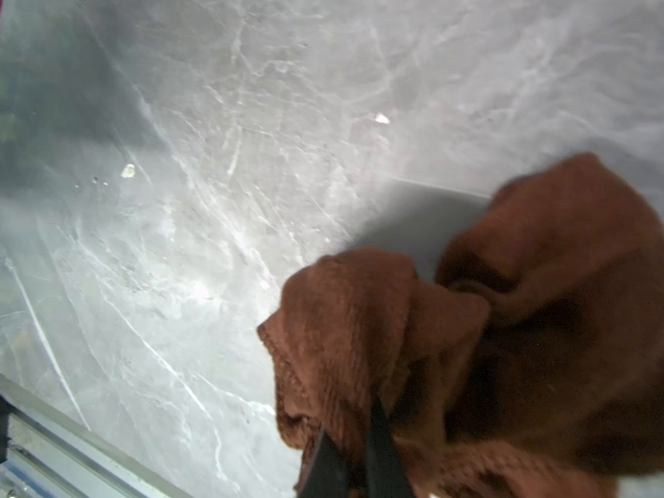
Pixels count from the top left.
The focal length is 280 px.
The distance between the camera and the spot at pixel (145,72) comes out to 18.5cm.
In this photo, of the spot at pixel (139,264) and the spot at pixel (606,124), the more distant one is the spot at pixel (139,264).
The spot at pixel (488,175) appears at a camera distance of 11.3cm.
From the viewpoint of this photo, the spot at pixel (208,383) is 18.0cm away.
